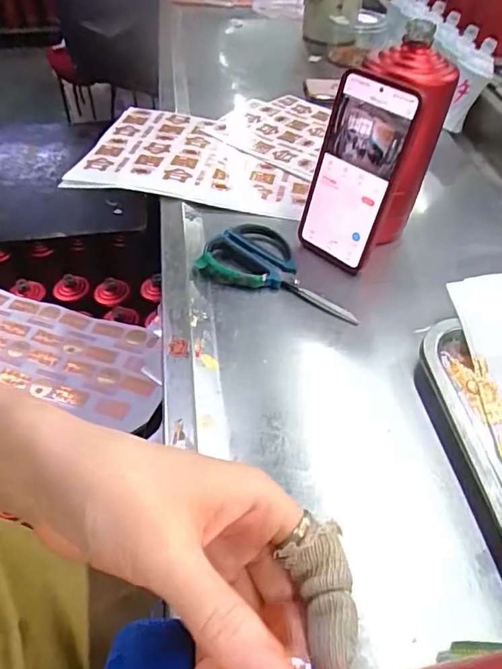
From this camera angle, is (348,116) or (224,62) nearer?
(348,116)

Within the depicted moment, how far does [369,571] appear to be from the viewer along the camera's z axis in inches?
12.55

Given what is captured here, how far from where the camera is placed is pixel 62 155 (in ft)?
4.498

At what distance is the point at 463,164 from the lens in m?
0.770

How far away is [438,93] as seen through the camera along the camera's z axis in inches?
17.73

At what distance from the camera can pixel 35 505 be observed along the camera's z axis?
0.675 feet

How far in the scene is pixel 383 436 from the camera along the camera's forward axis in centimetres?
37.5

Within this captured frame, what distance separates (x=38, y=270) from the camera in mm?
1221

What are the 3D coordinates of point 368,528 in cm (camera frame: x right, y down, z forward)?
(7.7, 12.7, 33.4)

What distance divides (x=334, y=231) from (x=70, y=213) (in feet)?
3.061

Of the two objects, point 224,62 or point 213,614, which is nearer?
point 213,614

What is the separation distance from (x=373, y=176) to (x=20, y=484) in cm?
38.6

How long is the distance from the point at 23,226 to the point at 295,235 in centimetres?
89.8

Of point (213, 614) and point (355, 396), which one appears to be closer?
point (213, 614)

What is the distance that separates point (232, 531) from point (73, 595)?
269 mm

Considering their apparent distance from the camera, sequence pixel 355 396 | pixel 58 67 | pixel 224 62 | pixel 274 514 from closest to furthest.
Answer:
pixel 274 514, pixel 355 396, pixel 224 62, pixel 58 67

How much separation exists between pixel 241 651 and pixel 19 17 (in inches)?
106.49

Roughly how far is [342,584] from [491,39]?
2.726 ft

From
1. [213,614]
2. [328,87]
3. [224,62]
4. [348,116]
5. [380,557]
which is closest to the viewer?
[213,614]

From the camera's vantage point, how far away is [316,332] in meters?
0.448

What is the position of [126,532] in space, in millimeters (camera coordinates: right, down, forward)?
(-44, 69, 179)

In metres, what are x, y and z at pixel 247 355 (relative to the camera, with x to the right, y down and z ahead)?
(-0.003, 0.018, 0.427)

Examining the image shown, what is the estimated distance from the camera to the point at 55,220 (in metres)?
1.246
